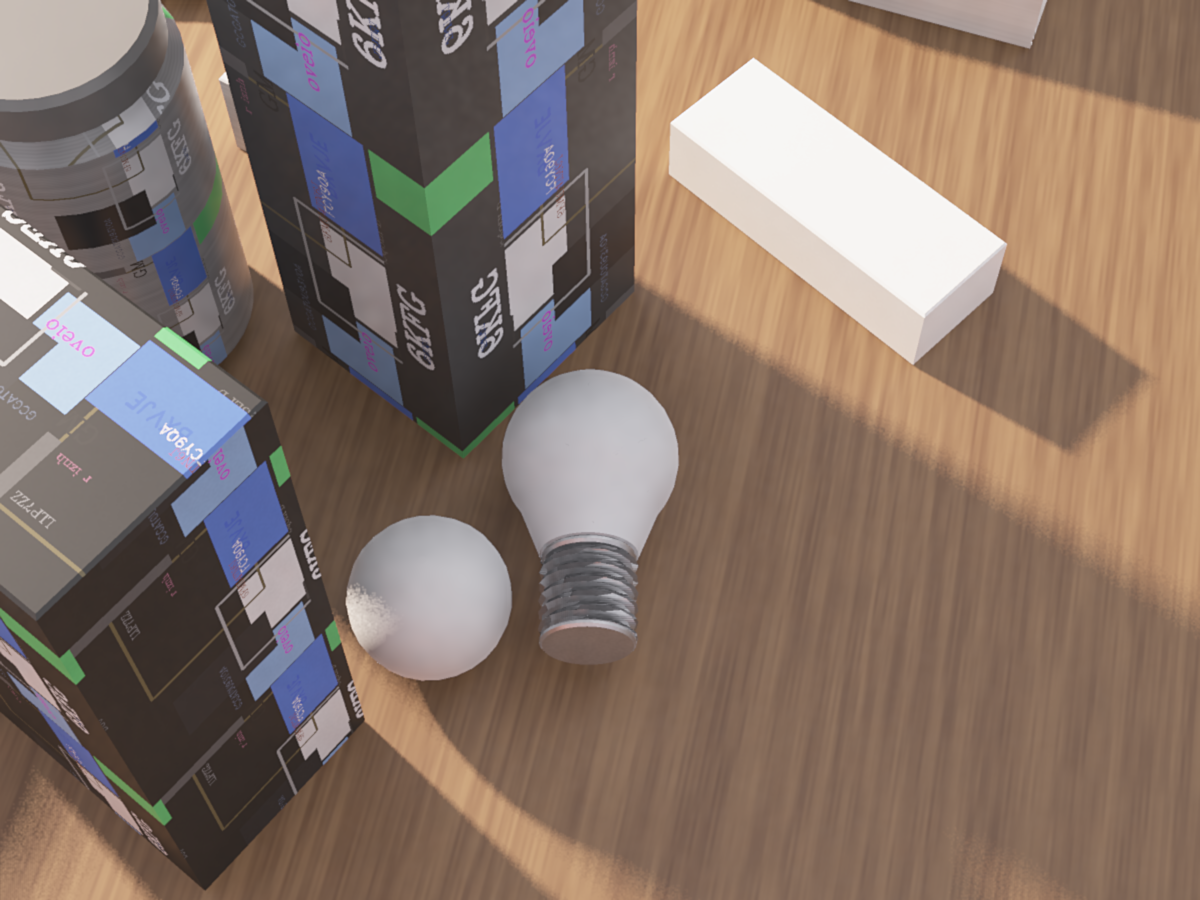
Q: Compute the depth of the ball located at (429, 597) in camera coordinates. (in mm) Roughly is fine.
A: 470 millimetres
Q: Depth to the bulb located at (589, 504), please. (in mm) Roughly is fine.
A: 485 millimetres
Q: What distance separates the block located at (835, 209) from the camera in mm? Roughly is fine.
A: 549 millimetres
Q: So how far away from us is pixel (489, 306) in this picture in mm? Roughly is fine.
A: 493 millimetres
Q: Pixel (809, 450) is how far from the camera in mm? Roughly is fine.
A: 538 millimetres
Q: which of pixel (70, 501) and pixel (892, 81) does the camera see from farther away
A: pixel (892, 81)
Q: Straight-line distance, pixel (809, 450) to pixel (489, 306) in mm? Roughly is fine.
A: 106 millimetres
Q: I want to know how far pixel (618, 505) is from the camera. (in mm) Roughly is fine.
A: 487 millimetres
